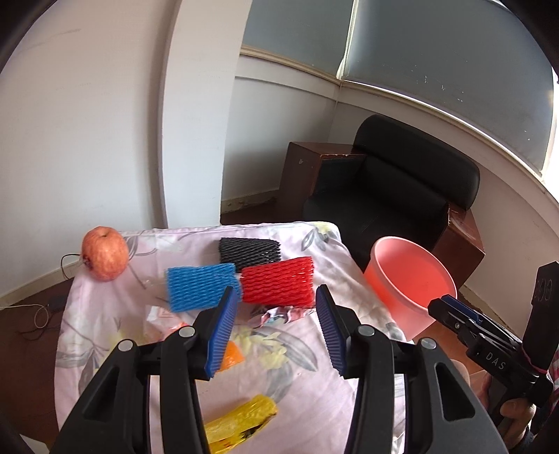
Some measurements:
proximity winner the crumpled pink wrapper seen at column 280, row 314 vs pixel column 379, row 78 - the crumpled pink wrapper seen at column 280, row 314
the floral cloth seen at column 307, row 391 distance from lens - 21 centimeters
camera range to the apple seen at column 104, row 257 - 23 centimeters
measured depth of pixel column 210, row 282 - 25 centimeters
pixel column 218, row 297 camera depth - 24 centimeters
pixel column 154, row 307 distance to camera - 22 centimeters
